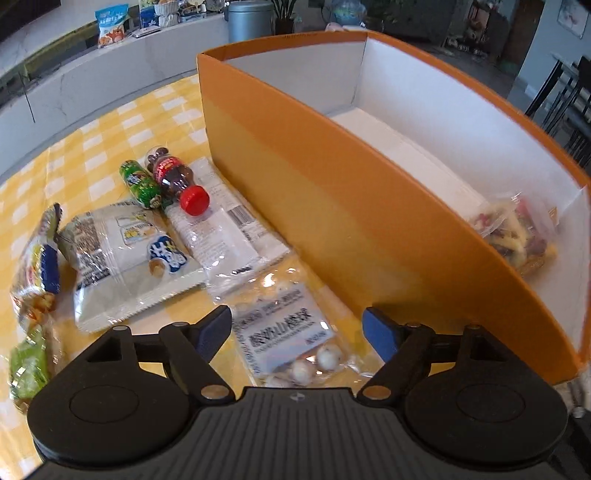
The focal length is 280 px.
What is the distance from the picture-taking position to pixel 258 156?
0.159m

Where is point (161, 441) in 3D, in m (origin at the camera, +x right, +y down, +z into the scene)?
(-0.027, 0.039, 0.040)

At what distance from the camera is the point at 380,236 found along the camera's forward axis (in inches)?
4.46

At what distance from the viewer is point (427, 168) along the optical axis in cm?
26.5

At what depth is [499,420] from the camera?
0.040 metres

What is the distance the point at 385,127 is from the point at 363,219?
0.235m

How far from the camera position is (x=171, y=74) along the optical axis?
44.50 inches

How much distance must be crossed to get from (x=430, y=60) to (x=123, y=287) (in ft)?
1.055

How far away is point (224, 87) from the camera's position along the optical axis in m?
0.144

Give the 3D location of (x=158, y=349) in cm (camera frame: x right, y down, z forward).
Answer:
(-5.0, 3.7, 8.5)

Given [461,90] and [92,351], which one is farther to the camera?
[461,90]

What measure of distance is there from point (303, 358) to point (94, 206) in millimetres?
217

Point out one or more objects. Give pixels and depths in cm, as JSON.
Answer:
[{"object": "orange box", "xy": [332, 207], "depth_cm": 12.9}]

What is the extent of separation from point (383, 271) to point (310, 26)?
222.5 centimetres

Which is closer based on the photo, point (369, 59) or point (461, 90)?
point (461, 90)

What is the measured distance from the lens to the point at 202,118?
270mm

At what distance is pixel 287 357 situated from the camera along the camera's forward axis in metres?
0.143

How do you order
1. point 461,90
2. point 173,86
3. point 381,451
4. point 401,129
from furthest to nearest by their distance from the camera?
point 173,86 → point 401,129 → point 461,90 → point 381,451
